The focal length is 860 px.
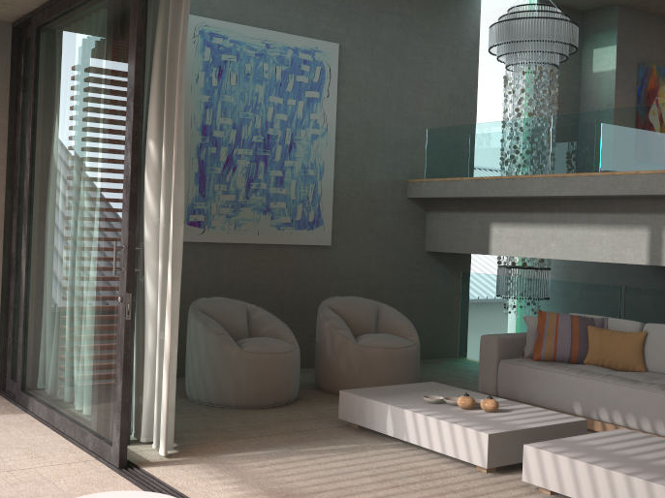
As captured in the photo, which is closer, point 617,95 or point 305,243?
point 305,243

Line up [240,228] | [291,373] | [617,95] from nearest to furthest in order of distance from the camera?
[291,373], [240,228], [617,95]

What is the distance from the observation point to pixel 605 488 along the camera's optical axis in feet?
14.2

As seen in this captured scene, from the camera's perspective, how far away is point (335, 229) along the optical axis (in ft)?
28.7

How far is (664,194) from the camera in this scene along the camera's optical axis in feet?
22.3

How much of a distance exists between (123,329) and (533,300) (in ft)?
17.1

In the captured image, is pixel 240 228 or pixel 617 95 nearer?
pixel 240 228

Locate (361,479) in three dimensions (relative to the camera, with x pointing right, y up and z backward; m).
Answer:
(0.16, -1.29, -4.84)

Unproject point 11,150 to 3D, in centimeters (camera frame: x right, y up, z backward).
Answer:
(-258, 79, -680)

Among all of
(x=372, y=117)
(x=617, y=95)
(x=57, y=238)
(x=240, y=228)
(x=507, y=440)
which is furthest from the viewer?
(x=617, y=95)

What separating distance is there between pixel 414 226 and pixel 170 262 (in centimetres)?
469

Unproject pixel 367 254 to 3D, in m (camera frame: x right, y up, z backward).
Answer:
(0.37, -0.05, -9.00)

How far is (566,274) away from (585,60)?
288 cm

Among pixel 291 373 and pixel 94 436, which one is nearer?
pixel 94 436

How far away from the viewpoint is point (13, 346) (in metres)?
6.78

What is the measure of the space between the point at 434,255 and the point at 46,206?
15.6 ft

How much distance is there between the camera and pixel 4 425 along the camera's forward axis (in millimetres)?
5772

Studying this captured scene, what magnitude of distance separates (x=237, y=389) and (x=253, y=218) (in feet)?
6.92

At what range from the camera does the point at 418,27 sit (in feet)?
30.5

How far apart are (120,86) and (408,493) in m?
2.81

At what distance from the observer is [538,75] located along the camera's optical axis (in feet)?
32.8

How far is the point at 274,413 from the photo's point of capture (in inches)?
254

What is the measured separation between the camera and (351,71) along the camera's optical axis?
28.8ft
